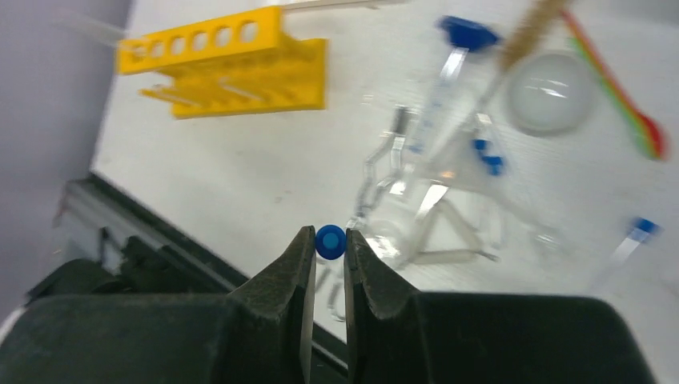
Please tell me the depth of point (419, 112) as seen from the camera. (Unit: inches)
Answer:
The camera is 13.6 inches from point (419, 112).
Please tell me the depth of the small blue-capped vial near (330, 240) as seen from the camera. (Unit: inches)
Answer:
The camera is 5.3 inches from the small blue-capped vial near (330, 240).
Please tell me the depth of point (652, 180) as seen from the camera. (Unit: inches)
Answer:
The camera is 10.6 inches from point (652, 180).
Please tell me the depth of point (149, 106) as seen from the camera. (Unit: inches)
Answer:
The camera is 20.4 inches from point (149, 106).
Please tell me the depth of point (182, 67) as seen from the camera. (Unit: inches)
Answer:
The camera is 16.0 inches from point (182, 67).
